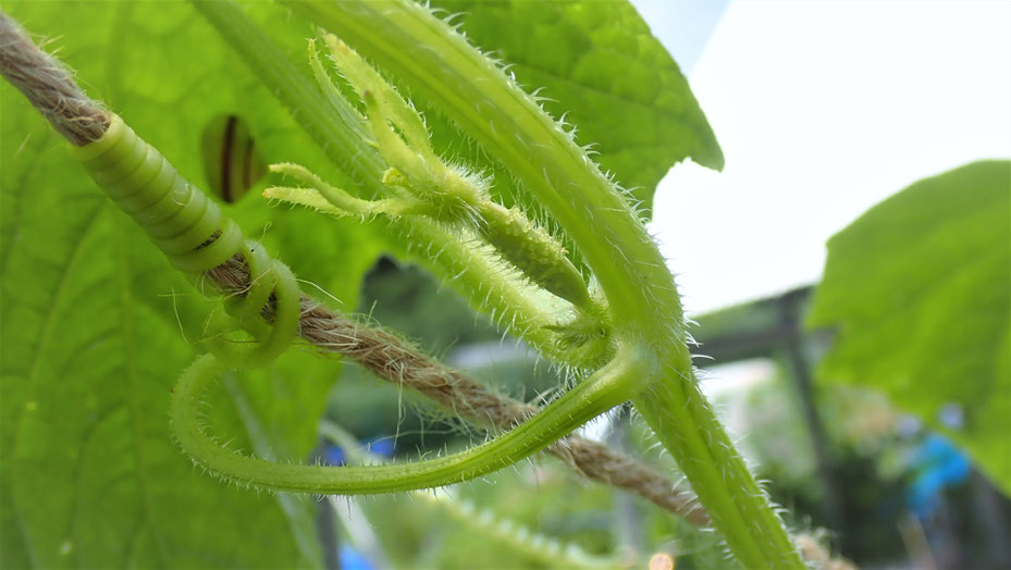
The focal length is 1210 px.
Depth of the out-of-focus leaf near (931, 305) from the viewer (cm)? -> The depth of the out-of-focus leaf near (931, 305) is 25.8 cm.
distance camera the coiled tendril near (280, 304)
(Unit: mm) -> The z-distance from the camera to the coiled tendril near (280, 304) is 121 mm.
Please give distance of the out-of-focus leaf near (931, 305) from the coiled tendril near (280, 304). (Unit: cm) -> As the crow flies, the out-of-focus leaf near (931, 305) to the coiled tendril near (280, 304) is 17.8 cm.
